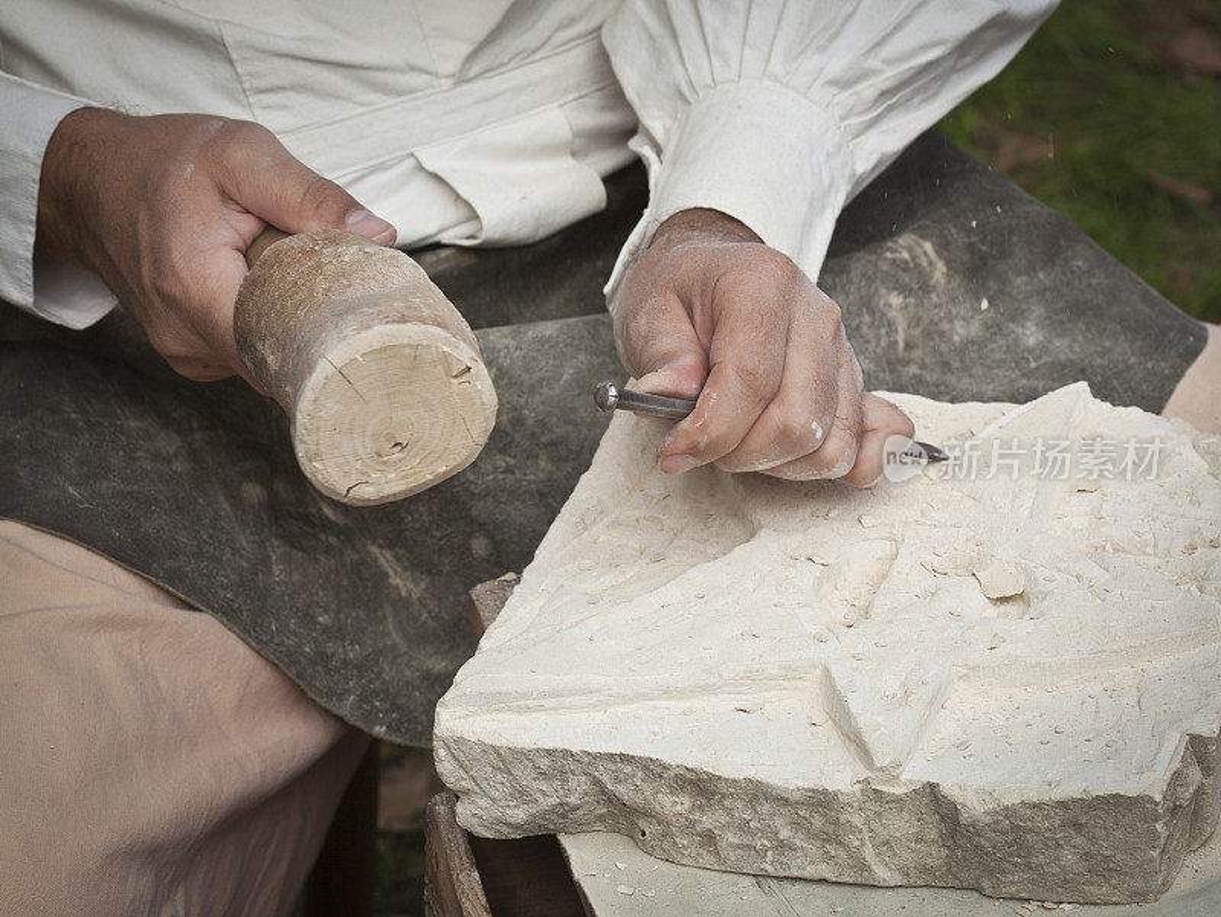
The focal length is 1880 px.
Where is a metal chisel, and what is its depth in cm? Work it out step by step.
Location: (686, 406)
Edge pixels: (594, 394), (948, 458)
Size in the image = sqrt((948 - 594)^2 + (458 - 394)^2) = 360 px
True size ≈ 16.4 cm
Distance from the camera = focal length * true size / size in the image = 1880 * 16.4 / 360 = 85.6 cm
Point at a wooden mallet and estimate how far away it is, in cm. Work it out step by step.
Location: (362, 363)
Edge pixels: (264, 232), (447, 476)
Size in the image = sqrt((447 - 264)^2 + (476 - 232)^2) = 305 px
True size ≈ 12.8 cm
Distance from the camera = focal length * true size / size in the image = 1880 * 12.8 / 305 = 78.9 cm
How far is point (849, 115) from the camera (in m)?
1.067
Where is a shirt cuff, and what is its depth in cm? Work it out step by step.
Location: (751, 171)
Edge pixels: (650, 180), (852, 162)
Size in the image = sqrt((852 - 650)^2 + (180 - 162)^2) = 203 px
True size ≈ 11.1 cm
Distance from the camera = focal length * true size / size in the image = 1880 * 11.1 / 203 = 102.8 cm
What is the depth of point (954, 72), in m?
1.100
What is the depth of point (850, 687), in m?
0.835
